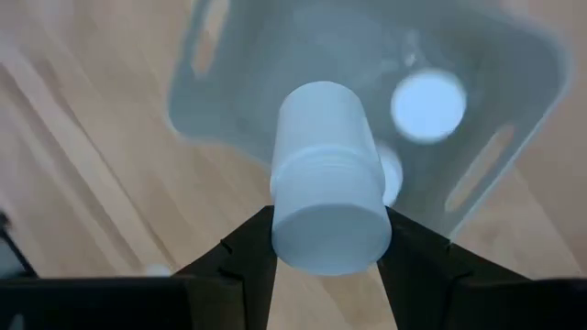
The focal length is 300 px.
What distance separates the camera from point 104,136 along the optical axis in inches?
13.46

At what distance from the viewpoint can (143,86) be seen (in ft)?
1.018

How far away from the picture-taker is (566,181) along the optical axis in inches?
8.35

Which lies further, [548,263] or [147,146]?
[147,146]

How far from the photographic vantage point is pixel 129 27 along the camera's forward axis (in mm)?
300

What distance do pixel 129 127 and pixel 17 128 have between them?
18.9cm

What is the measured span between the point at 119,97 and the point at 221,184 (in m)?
0.151

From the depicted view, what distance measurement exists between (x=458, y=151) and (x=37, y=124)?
0.478 m

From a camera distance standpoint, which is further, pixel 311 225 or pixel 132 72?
pixel 132 72

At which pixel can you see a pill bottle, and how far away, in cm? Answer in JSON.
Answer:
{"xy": [326, 174], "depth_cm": 8.9}

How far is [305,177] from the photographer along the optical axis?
0.090 m

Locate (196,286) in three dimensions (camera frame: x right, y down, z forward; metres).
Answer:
(-0.013, 0.016, 0.040)

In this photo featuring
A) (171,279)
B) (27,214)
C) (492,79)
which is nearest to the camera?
(171,279)

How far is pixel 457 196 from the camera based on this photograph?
0.238 metres

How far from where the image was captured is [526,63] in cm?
20.5

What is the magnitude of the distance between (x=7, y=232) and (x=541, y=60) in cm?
67.3

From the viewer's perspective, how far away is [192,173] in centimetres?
31.5

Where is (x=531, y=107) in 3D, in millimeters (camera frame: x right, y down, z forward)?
(169, -42, 210)
